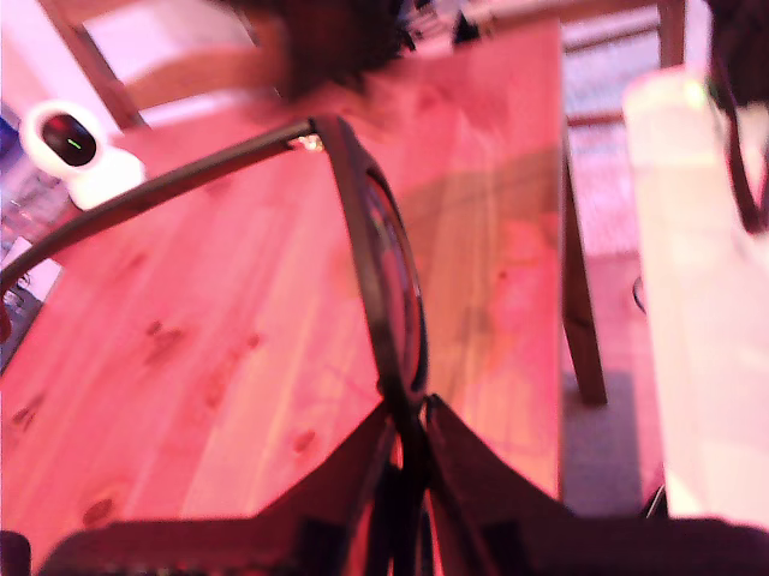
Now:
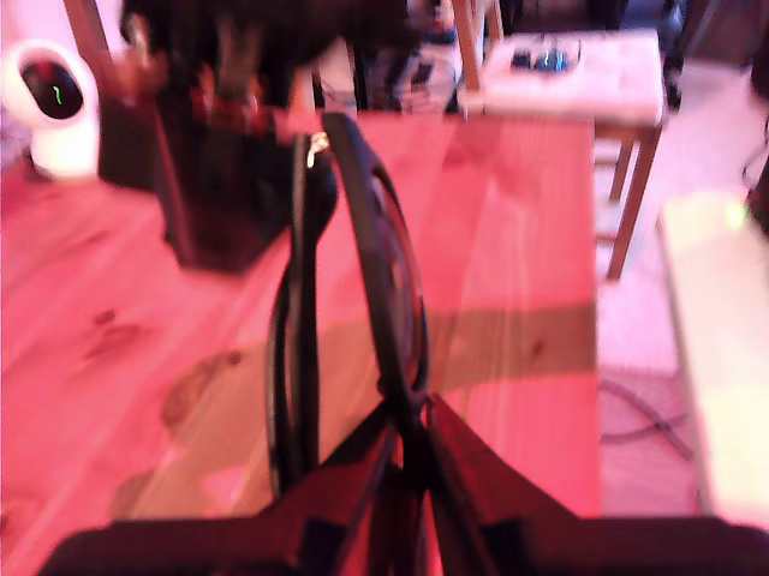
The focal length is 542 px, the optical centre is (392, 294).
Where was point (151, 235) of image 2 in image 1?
[179, 248]
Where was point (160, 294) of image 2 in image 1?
[191, 298]
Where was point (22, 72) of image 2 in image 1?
[40, 134]
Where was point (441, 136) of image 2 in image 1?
[413, 81]
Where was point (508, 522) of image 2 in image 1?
on the gripper
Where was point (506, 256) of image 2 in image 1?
[475, 191]
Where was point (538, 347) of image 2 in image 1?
[504, 274]
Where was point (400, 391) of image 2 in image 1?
on the gripper
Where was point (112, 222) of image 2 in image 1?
[147, 243]
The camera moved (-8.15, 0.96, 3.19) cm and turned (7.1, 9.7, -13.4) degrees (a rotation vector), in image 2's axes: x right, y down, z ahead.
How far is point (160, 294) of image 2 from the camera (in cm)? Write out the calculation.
In image 1: (191, 298)
Lens distortion: small
Corrected for the turn = (191, 298) rotated by (-7.1, -9.7, 13.4) degrees = (75, 306)
Disparity in x = 75 - 160 = -85 px
Pixels from centre = 75 - 392 = -317 px
Depth = (focal length * move right - pixels from centre * move ahead) / disparity = (542 * (-8.15) - (-317) * 3.19) / (-85) = (-4417.3 - (-1011.23)) / (-85) = -3406.07 / (-85) = 40.1 cm
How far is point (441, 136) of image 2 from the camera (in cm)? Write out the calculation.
In image 1: (413, 81)
Lens distortion: small
Corrected for the turn = (413, 81) rotated by (-7.1, -9.7, 13.4) degrees = (362, 154)
Disparity in x = 362 - 441 = -79 px
Pixels from centre = 362 - 392 = -30 px
Depth = (focal length * move right - pixels from centre * move ahead) / disparity = (542 * (-8.15) - (-30) * 3.19) / (-79) = (-4417.3 - (-95.7)) / (-79) = -4321.6 / (-79) = 54.7 cm
